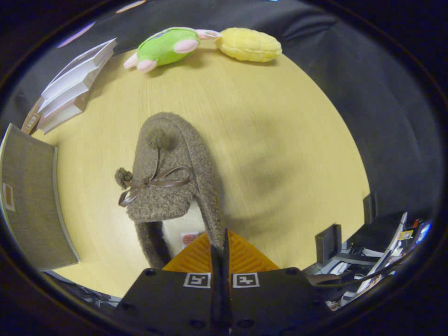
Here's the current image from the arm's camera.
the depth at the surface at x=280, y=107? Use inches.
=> I'd estimate 10.1in.
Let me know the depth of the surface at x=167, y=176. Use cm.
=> Somewhere near 12.6cm.
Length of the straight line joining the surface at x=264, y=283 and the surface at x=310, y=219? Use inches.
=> Estimated: 7.0in.
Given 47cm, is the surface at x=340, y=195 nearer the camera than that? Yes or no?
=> Yes
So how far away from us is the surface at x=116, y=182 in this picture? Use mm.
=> I'd estimate 183mm.
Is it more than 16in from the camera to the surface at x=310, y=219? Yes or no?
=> No
